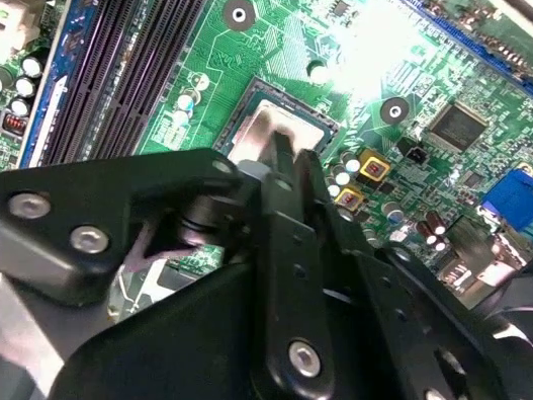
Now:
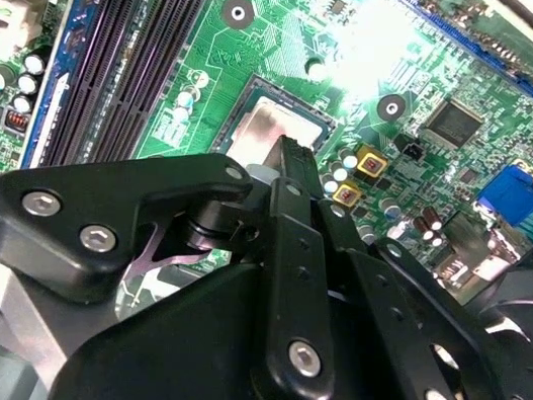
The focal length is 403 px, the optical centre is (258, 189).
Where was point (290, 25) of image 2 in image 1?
[292, 27]
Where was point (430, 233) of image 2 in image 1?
[433, 237]
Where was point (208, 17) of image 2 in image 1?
[209, 19]
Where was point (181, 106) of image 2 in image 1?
[181, 109]
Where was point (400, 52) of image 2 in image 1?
[403, 54]
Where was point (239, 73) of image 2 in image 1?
[240, 76]
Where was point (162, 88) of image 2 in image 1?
[161, 91]
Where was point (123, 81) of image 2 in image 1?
[123, 83]
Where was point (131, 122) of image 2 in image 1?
[131, 125]
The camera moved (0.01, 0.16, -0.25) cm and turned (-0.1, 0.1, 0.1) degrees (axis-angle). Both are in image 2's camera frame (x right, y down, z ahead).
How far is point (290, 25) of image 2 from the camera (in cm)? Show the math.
Same point in image 1: (292, 27)
Lens distortion: small
With the camera's turn undone = (292, 27) rotated by (0.1, -0.1, -0.1) degrees = (291, 26)
Parallax in x = 291 - 290 = 1 px, too small to triangulate
Depth ≈ 15.2 cm
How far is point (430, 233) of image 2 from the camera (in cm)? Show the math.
Same point in image 1: (433, 237)
Lens distortion: small
With the camera's turn undone = (433, 237) rotated by (0.1, -0.1, -0.1) degrees = (432, 236)
Parallax in y = 236 - 233 = 3 px, too small to triangulate
Depth ≈ 19.9 cm
